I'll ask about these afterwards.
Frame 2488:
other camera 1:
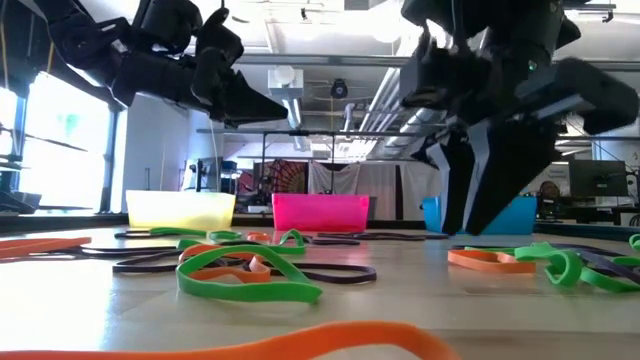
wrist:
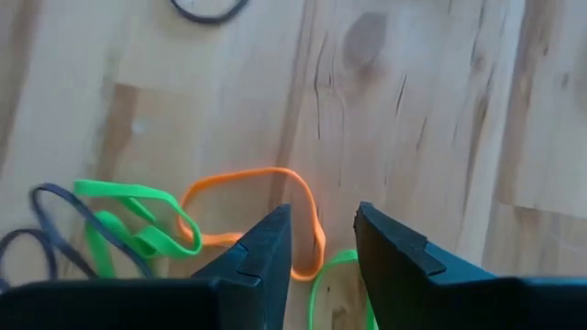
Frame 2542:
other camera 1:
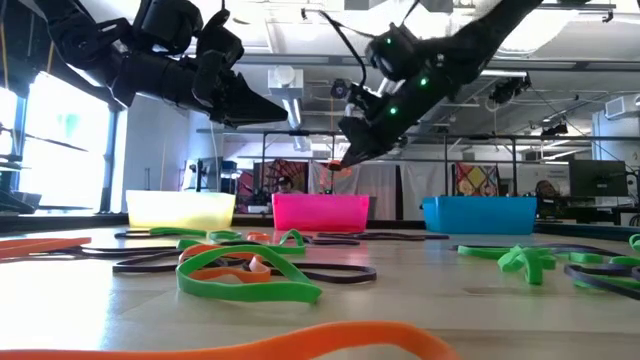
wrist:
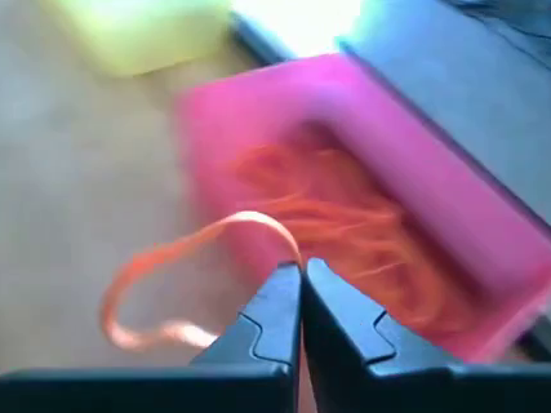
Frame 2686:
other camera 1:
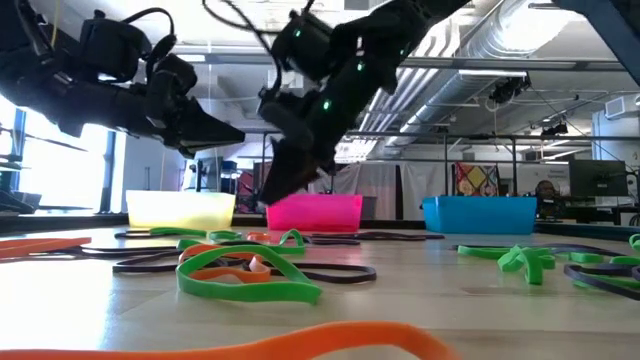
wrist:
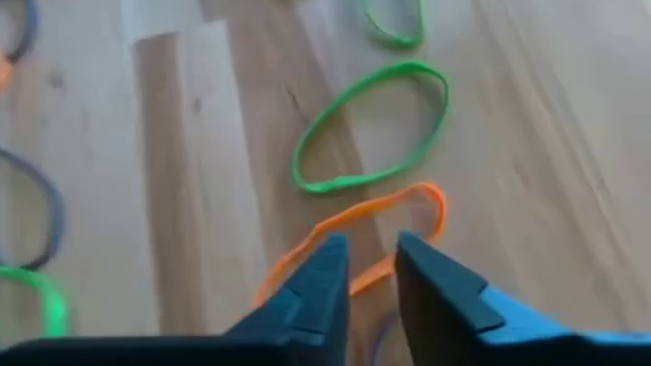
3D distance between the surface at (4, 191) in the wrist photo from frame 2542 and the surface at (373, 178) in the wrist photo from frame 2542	9.0 inches.
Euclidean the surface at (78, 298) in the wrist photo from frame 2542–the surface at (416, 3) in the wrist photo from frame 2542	107.6 inches.
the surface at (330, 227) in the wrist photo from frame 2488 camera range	5.0 inches.
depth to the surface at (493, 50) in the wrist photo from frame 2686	6.6 inches.
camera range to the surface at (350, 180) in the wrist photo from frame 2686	6.2 inches.
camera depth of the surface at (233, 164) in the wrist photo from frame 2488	5.2 inches.
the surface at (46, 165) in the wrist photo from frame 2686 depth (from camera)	6.9 inches.
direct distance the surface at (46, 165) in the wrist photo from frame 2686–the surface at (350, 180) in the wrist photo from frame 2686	5.1 inches.
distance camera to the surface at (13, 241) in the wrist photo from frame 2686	6.6 inches.
